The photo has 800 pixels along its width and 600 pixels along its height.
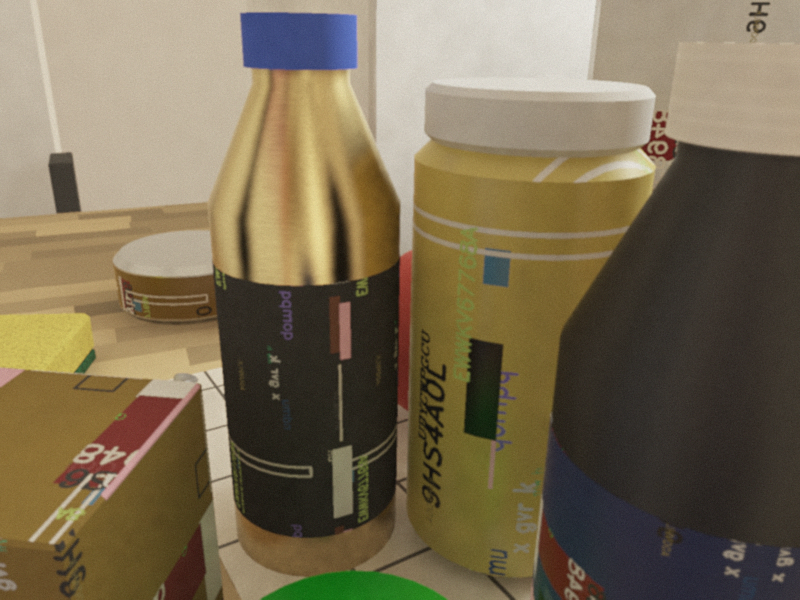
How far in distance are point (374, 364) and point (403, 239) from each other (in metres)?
0.251

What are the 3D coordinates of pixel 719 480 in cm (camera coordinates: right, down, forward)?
(4.3, 2.4, 9.0)

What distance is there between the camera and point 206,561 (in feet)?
0.584

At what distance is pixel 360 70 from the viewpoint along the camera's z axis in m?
0.397

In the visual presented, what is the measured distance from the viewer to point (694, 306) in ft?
0.300

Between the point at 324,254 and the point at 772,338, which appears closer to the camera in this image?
the point at 772,338

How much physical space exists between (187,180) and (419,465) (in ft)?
11.373

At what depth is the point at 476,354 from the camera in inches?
7.03

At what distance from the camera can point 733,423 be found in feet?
0.287

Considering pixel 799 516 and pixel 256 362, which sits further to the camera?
pixel 256 362

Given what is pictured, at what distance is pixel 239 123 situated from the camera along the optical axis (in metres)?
0.177

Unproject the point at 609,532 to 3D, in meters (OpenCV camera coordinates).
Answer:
(0.032, 0.036, 0.103)

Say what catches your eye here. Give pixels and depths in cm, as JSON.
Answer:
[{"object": "can", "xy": [167, 278], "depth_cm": 37.4}]

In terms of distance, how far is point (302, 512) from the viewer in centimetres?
19.9

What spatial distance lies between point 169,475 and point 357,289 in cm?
6.4

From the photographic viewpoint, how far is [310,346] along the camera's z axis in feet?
0.588

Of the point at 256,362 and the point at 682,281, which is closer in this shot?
the point at 682,281

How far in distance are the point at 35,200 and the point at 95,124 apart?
1.300 metres
